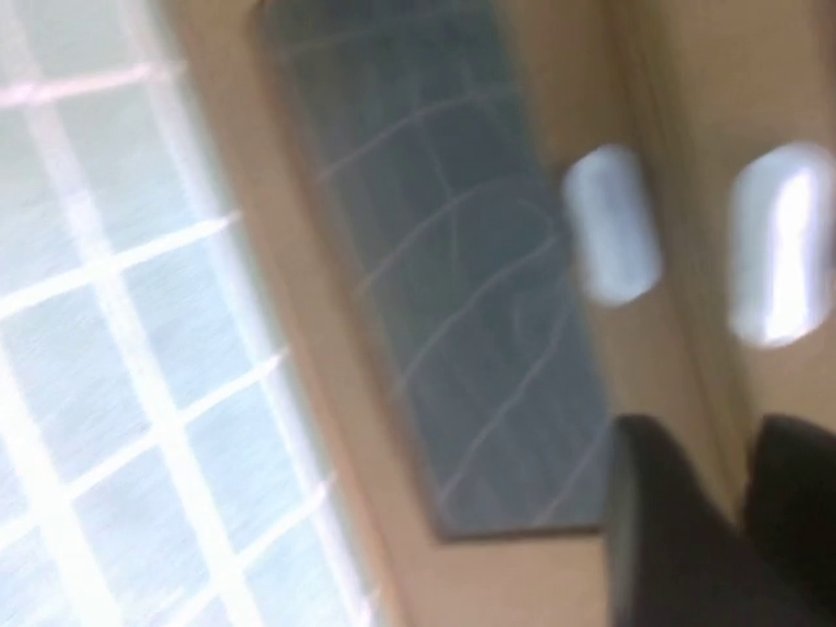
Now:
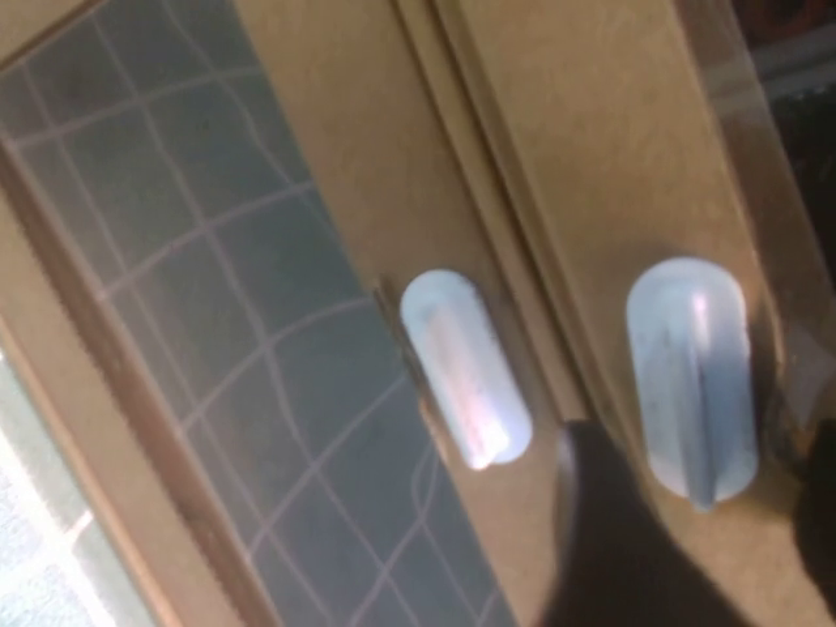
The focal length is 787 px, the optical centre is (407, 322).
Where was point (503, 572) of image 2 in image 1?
[609, 384]
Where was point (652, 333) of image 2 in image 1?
[749, 184]
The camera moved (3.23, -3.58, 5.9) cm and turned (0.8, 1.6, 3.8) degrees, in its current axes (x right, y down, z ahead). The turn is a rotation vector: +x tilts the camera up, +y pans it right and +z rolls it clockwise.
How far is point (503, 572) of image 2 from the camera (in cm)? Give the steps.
Match in image 1: (609, 384)
Lens distortion: small
Without the rotation = (609, 384) rotated by (-0.8, -1.6, -3.8) degrees = (590, 382)
Parallax in y = 382 − 572 = -190 px
Pixels from centre = 382 − 322 = 60 px
Depth = (focal length × move down − pixels from centre × move ahead) ÷ parallax = (787 × (-3.58) − 60 × 5.9) ÷ (-190) = (-2817.46 − 354) ÷ (-190) = -3171.46 ÷ (-190) = 16.7 cm
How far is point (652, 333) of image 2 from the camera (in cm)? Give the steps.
Match in image 1: (749, 184)
Lens distortion: small
Without the rotation = (749, 184) rotated by (-0.8, -1.6, -3.8) degrees = (713, 175)
Parallax in y = 175 − 333 = -158 px
Pixels from centre = 175 − 322 = -147 px
Depth = (focal length × move down − pixels from centre × move ahead) ÷ parallax = (787 × (-3.58) − (-147) × 5.9) ÷ (-158) = (-2817.46 − (-867.3)) ÷ (-158) = -1950.16 ÷ (-158) = 12.3 cm
